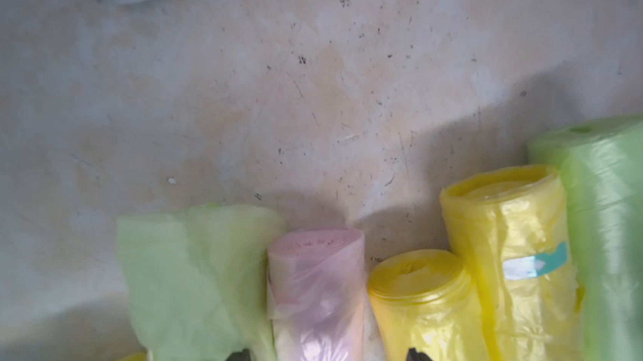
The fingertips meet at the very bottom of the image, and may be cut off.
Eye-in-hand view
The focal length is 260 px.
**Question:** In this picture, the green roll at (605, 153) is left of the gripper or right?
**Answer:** right

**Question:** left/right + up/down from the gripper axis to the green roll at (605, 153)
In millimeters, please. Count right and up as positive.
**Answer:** [115, 62]

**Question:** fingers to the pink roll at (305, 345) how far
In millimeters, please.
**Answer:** 16

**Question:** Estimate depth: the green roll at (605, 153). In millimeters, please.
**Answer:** 104

